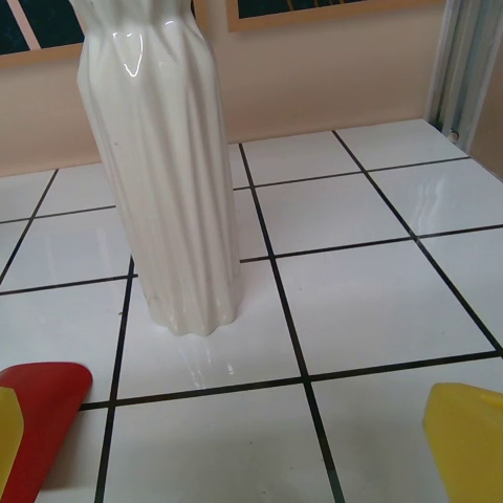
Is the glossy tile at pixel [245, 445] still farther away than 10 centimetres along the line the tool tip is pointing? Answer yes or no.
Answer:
No
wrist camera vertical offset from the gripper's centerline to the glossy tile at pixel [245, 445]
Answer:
Just 8.8 centimetres down.
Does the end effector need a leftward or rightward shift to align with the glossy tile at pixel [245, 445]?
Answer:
For the glossy tile at pixel [245, 445], it's right.
